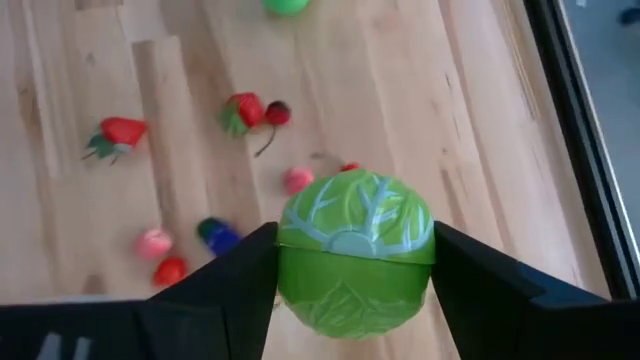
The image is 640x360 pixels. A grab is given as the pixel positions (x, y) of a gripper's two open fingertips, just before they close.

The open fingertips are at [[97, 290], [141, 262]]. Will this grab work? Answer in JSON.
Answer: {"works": false, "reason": "misses"}

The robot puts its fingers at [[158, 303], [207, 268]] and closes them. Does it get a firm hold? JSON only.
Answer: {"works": false, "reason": "slips"}

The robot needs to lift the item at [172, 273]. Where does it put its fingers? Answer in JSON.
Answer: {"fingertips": [[150, 283], [192, 253]]}

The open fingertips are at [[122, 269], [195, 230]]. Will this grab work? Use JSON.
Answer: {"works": true}

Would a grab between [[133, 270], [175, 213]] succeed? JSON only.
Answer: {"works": true}

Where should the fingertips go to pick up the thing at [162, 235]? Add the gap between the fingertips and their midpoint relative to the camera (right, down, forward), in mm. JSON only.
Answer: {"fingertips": [[120, 265], [193, 228]], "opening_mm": 68, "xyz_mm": [-147, 56, 281]}

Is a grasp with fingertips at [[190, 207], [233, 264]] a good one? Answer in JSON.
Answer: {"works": true}

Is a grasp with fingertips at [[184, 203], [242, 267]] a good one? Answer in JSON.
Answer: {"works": true}

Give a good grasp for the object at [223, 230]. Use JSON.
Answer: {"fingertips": [[211, 205], [220, 262]]}

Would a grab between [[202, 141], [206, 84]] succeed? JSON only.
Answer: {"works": false, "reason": "misses"}

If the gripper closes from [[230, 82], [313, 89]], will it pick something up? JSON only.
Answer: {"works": false, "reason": "misses"}

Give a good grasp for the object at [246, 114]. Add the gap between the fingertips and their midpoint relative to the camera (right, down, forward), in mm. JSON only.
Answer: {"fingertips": [[254, 145], [260, 89]], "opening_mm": 53, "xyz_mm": [-63, -60, 299]}

